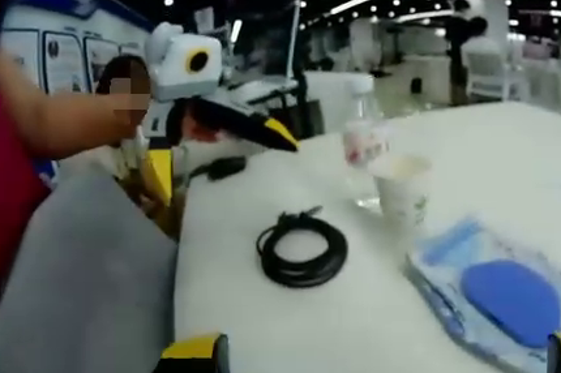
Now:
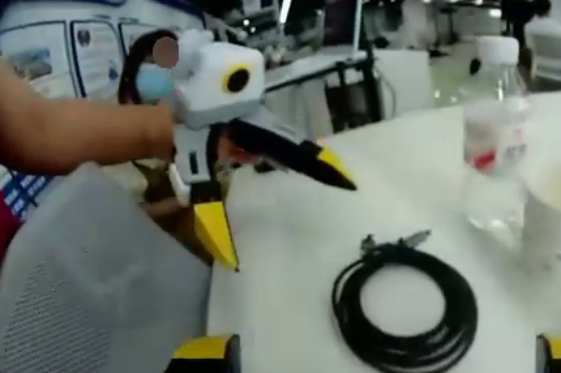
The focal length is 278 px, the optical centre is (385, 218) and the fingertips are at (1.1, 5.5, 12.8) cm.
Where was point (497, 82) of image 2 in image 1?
[359, 104]
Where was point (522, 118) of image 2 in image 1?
[378, 127]
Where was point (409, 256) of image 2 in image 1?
[307, 222]
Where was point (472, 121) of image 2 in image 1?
[346, 132]
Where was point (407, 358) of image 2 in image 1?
[298, 273]
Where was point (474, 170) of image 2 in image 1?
[348, 164]
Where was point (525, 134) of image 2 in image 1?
[377, 138]
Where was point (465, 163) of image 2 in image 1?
[345, 161]
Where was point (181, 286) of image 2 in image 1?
[156, 254]
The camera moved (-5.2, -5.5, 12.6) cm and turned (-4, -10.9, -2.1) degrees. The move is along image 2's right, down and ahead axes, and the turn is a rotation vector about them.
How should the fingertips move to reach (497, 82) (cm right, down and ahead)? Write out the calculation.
Match in image 1: (359, 104)
Lens distortion: too large to triangulate
Depth ~ 18.2 cm
Right of the camera ~ 8.6 cm
Down from the camera ~ -10.4 cm
Offset = (right, down, depth) - fingertips = (8.6, -10.4, 18.2) - (1.1, 5.5, 12.8) = (7.5, -15.9, 5.4) cm
Between the fingers? no
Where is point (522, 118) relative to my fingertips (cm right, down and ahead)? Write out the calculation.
Match in image 1: (378, 127)
Lens distortion: too large to triangulate
Depth ~ 18.9 cm
Right of the camera ~ 10.8 cm
Down from the camera ~ -7.9 cm
Offset = (right, down, depth) - fingertips = (10.8, -7.9, 18.9) - (1.1, 5.5, 12.8) = (9.7, -13.4, 6.1) cm
Between the fingers? no
